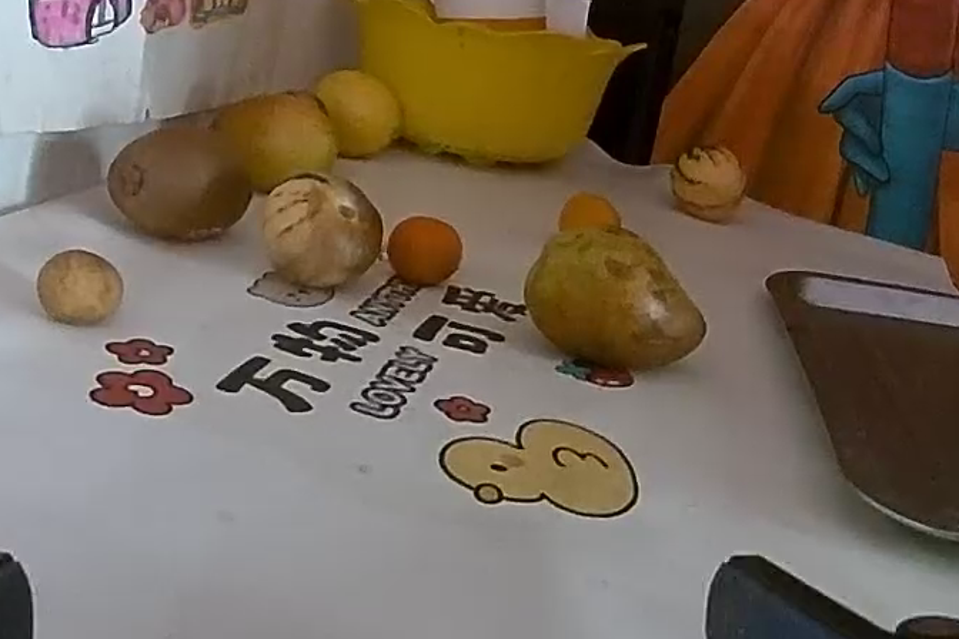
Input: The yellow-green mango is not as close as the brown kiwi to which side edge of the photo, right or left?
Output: left
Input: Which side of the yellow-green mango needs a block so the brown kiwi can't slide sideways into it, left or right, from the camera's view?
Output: left
